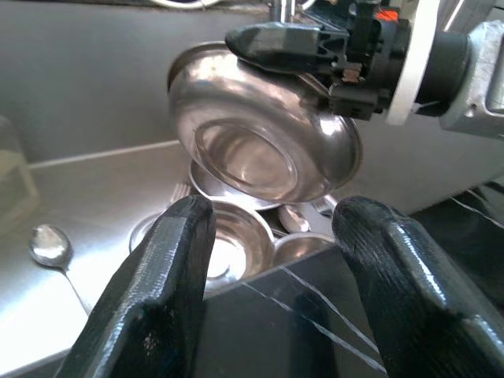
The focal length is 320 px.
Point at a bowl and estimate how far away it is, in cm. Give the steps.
Position in the image: (260, 142)
Edge pixels: (168, 89), (355, 171)
Apparent span = sqrt((355 - 168)**2 + (171 - 89)**2) = 204 px
True span ~ 16.3 cm
Depth = focal length * true span / apparent span = 320 * 16.3 / 204 = 25.6 cm
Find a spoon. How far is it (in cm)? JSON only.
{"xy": [49, 245], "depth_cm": 35.2}
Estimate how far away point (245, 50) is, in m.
0.19
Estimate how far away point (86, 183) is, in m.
0.45
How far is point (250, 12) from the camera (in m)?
0.48
